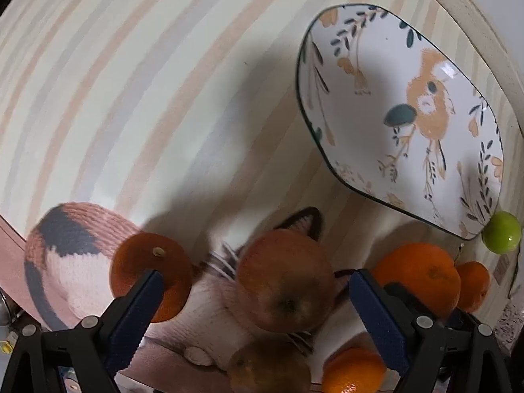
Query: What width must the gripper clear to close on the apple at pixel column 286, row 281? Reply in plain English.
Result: The apple at pixel column 286, row 281 is approximately 5.6 centimetres in width.
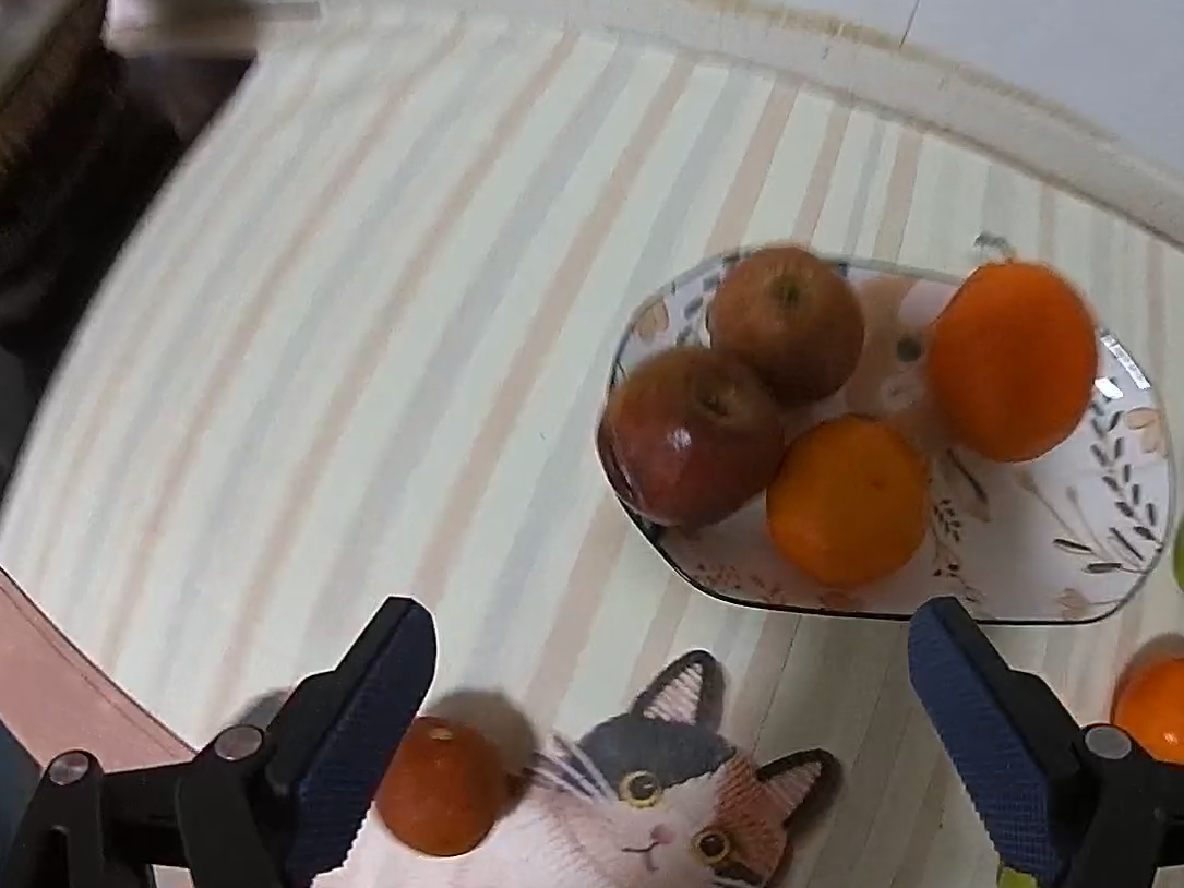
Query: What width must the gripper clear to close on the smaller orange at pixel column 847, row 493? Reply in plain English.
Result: The smaller orange at pixel column 847, row 493 is approximately 6.3 centimetres in width.
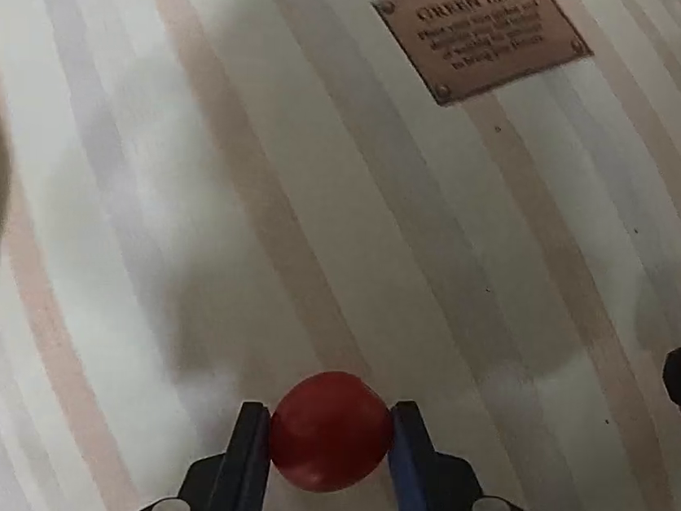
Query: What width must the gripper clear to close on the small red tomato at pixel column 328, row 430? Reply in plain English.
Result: The small red tomato at pixel column 328, row 430 is approximately 3.1 centimetres in width.
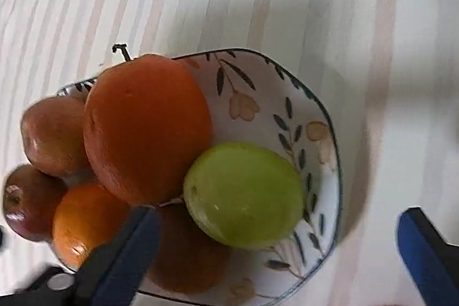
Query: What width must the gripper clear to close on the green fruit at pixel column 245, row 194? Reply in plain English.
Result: The green fruit at pixel column 245, row 194 is approximately 5.7 centimetres in width.
